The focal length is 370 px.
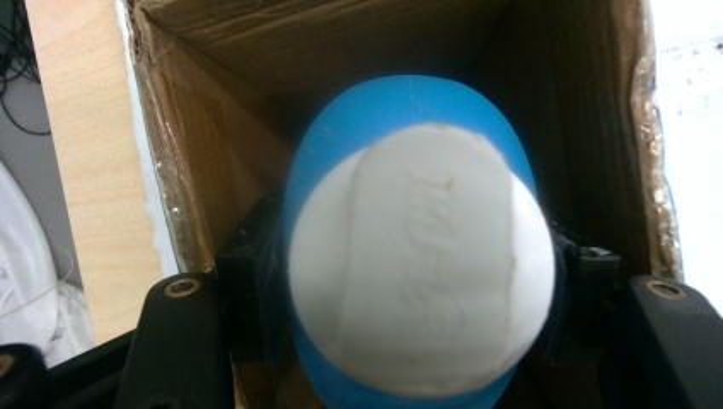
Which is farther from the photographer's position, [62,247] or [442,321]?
[62,247]

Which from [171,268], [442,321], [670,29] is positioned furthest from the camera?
[171,268]

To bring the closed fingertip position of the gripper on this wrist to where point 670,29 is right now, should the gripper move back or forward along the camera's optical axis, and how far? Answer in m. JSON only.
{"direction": "forward", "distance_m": 0.099}

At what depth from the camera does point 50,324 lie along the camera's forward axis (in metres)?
0.953

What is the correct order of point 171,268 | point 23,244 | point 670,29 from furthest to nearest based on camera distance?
point 23,244, point 171,268, point 670,29

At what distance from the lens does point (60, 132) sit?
28.2 centimetres

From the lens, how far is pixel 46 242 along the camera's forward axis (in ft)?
3.319

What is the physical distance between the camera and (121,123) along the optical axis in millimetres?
274

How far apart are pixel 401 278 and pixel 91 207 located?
0.996 ft

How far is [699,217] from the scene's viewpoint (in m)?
0.214

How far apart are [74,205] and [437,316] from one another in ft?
1.053

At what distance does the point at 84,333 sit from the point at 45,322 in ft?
0.323

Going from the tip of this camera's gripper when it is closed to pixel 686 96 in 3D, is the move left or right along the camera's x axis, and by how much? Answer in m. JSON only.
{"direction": "right", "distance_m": 0.179}

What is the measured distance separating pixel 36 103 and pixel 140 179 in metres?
1.064

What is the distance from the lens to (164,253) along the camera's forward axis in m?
0.273

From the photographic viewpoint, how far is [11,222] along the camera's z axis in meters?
0.990

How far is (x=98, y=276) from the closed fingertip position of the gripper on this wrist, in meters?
0.276

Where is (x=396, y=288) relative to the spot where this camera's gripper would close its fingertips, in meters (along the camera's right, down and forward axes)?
(-0.003, 0.007, -0.048)

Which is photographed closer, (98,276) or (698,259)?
(698,259)

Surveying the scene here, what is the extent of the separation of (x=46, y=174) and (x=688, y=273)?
1.335m

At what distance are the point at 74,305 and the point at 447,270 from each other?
1217 mm

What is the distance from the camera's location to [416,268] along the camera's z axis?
0.214 ft

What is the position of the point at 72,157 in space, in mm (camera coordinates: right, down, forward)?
(-222, -36, 281)

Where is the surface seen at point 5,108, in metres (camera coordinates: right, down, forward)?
(-0.987, -0.269, 1.021)

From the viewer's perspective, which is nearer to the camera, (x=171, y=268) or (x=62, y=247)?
(x=171, y=268)

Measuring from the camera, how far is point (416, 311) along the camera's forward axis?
0.066 meters

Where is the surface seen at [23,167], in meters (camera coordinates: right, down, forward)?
(-0.945, -0.104, 1.024)
